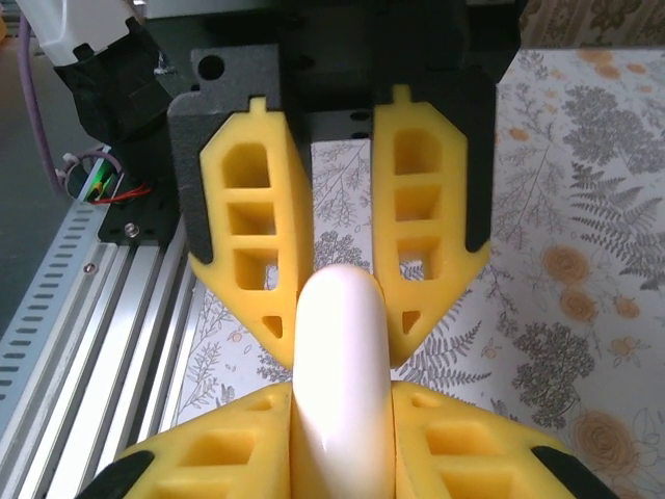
> Which of pixel 38,452 or pixel 354,420 is the shorter distance from the camera?
[a] pixel 38,452
[b] pixel 354,420
[b] pixel 354,420
> Out of pixel 524,272 and the case @ 341,322, which is closer in?
[a] pixel 524,272
[b] the case @ 341,322
[b] the case @ 341,322
> Which is nearest the camera out of pixel 130,393 and pixel 588,69?
[a] pixel 588,69
[b] pixel 130,393
[b] pixel 130,393
> camera to pixel 139,390 longer than camera to pixel 592,54?
[a] Yes
[b] No
[b] No
> Find the distance between pixel 139,390 and the case @ 341,322.
[a] 29.4 centimeters
[b] 6.2 centimeters
[c] 10.4 centimeters
[d] 17.5 centimeters
[a] 29.4 centimeters
> I want to know how far pixel 588,69 is from pixel 38,452.
[a] 71.1 centimeters
[b] 101.1 centimeters
[a] 71.1 centimeters
> Using depth, how far is pixel 524,272 from pixel 130,393?
[a] 34.1 centimeters
[b] 65.0 centimeters
[c] 17.9 centimeters
[d] 9.4 centimeters
[a] 34.1 centimeters
